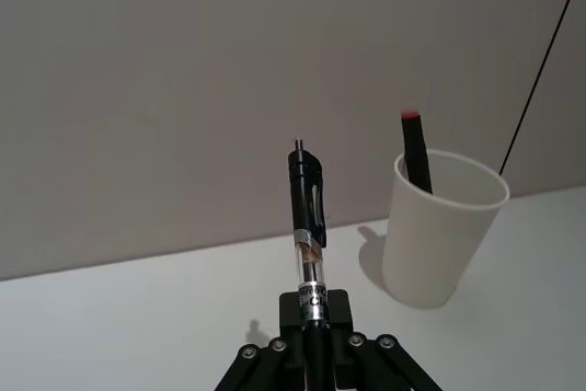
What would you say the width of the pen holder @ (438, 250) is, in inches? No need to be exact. 3 in
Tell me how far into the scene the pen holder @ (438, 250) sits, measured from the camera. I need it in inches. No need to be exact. 12 in
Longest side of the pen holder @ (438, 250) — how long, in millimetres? 128 mm
